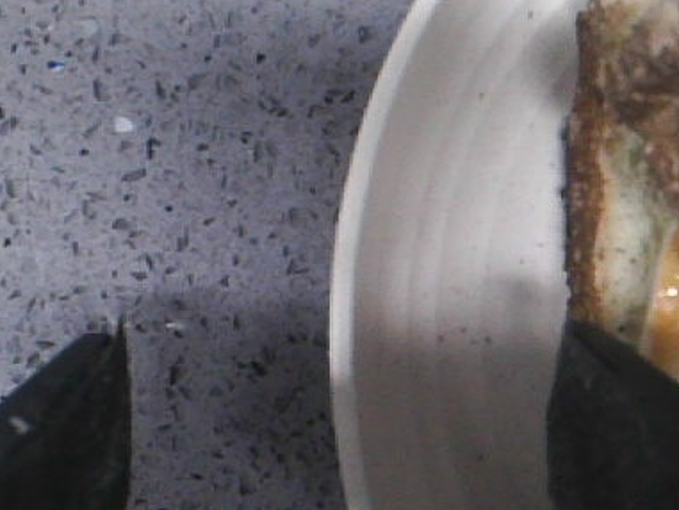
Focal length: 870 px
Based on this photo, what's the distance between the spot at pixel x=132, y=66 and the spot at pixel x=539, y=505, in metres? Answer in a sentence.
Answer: Measured point to point, the spot at pixel x=132, y=66 and the spot at pixel x=539, y=505 are 0.098 meters apart.
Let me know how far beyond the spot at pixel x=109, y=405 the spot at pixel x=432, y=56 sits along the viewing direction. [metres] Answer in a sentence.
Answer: The distance from the camera to the spot at pixel x=432, y=56 exceeds that to the spot at pixel x=109, y=405 by 0.022 meters.
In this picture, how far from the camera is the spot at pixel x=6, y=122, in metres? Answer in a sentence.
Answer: In this image, the depth of the spot at pixel x=6, y=122 is roughly 0.143 meters.
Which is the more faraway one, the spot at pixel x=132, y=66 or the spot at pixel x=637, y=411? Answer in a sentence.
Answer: Of the spot at pixel x=132, y=66 and the spot at pixel x=637, y=411, the one with the larger depth is the spot at pixel x=132, y=66.
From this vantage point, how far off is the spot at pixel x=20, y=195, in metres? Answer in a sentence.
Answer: As far as I can tell, the spot at pixel x=20, y=195 is 0.142 meters from the camera.
